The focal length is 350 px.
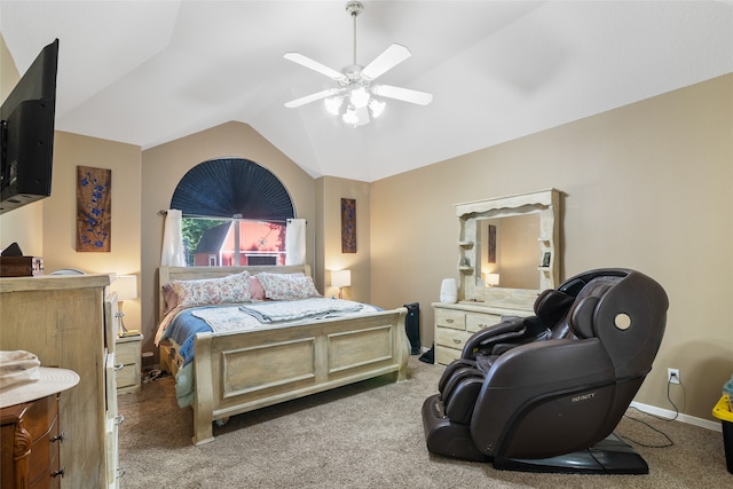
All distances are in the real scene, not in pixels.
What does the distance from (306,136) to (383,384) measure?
3.03m

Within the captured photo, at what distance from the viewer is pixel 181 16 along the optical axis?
2.32 meters

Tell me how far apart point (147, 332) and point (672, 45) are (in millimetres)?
5316

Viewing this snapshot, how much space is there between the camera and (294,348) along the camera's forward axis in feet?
8.91

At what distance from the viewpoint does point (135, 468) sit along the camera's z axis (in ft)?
6.53

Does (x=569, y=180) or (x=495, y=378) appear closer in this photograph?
(x=495, y=378)

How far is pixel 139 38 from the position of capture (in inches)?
92.4

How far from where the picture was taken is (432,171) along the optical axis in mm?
4496

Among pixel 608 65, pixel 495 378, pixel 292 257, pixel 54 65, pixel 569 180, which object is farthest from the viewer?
pixel 292 257

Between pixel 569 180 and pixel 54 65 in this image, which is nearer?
pixel 54 65

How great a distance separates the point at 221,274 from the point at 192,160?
55.9 inches

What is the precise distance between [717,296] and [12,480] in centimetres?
360

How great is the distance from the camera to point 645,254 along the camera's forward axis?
108 inches

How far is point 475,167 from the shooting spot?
4012 millimetres

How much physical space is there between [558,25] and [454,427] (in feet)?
9.54

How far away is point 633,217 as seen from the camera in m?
2.81

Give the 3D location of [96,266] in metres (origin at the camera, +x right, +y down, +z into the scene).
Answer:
(-2.60, 0.21, 3.37)

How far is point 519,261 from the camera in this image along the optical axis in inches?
141

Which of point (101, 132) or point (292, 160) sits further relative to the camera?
point (292, 160)

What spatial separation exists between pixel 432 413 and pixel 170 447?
1.68 metres

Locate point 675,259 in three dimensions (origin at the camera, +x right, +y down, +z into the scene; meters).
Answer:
(2.31, 0.11, 2.61)

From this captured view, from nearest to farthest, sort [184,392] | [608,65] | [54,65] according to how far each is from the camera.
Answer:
[54,65] → [184,392] → [608,65]

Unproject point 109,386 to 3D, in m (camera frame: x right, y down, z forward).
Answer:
(-1.13, 0.63, 1.54)
